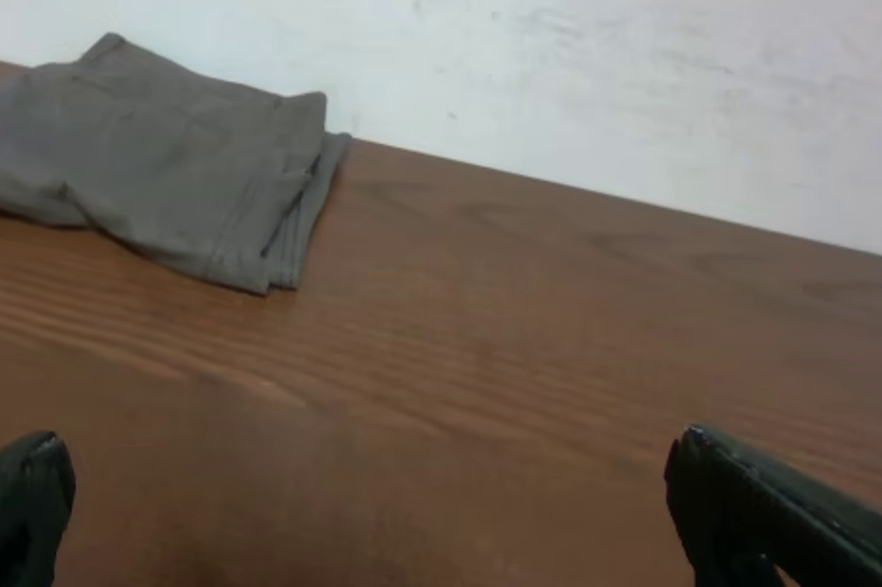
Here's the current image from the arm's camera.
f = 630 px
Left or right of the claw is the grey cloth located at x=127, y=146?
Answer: left
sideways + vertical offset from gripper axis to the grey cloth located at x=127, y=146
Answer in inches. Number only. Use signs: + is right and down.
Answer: [-6.6, 2.4]
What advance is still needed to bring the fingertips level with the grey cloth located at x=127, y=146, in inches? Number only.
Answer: 13.5
